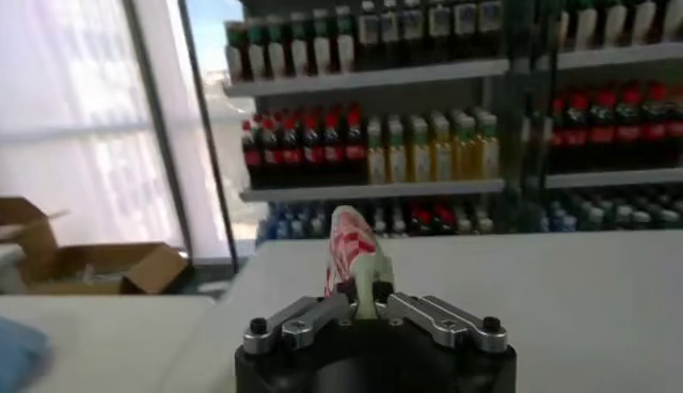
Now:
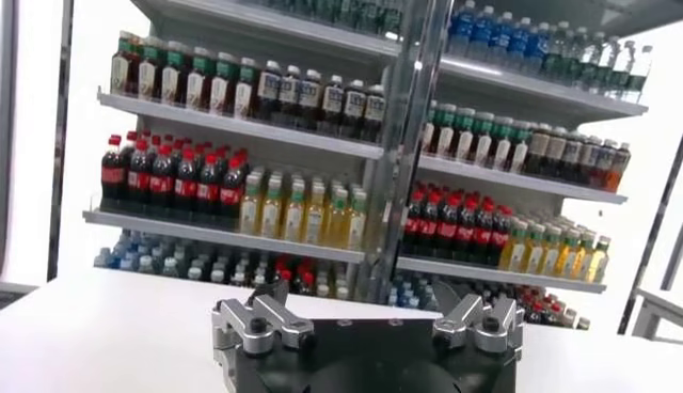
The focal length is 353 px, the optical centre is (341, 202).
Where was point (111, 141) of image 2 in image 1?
[244, 127]
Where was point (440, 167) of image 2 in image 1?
[581, 62]
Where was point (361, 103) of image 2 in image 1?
[472, 15]
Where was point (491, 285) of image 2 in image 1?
[667, 187]
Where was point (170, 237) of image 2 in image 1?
[309, 201]
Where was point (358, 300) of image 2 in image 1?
[505, 229]
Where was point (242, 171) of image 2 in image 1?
[361, 124]
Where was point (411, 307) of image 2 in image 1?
[567, 227]
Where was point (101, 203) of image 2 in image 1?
[250, 183]
